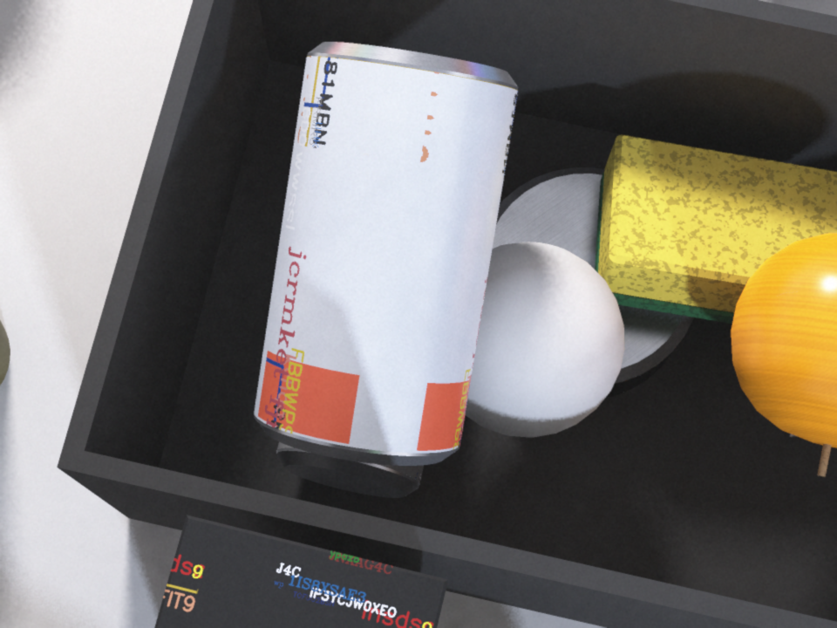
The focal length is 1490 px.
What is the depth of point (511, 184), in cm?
59.7
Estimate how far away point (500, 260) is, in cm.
49.4
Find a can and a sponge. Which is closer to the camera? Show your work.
Can: pixel (384, 253), depth ≈ 43.4 cm
Sponge: pixel (700, 222), depth ≈ 52.0 cm
Comparison: 43.4 < 52.0
Answer: can
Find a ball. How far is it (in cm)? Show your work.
Pixel: (543, 342)
Edge pixels: (535, 436), (566, 250)
Span in pixels = √((566 − 535)² + (436 − 250)²) = 189 px
Real span ≈ 6.3 cm
Distance from the camera = focal length × real span / span in pixels = 1490 × 6.3 / 189 = 49.7 cm
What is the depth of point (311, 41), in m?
0.584
